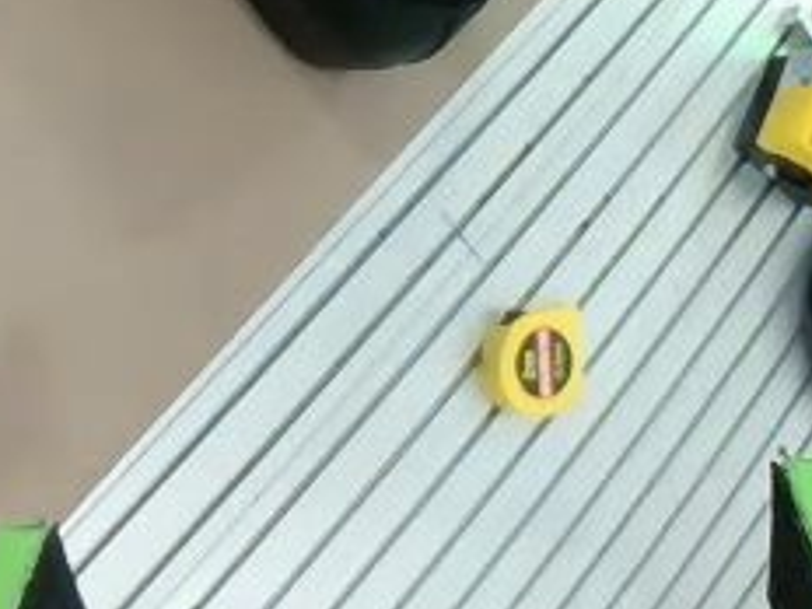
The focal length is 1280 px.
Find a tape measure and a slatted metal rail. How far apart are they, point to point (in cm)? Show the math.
Tape measure: at (533, 358), depth ≈ 69.7 cm
Slatted metal rail: at (474, 498), depth ≈ 69.3 cm
Difference across the image ≈ 8.5 cm
Depth difference = 69.7 − 69.3 = 0.4 cm
Total distance = √(difference across the image² + depth difference²) = √(8.5² + 0.4²) = 8.5 cm
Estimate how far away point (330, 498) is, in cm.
64.6
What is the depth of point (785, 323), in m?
0.831
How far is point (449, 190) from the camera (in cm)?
69.4
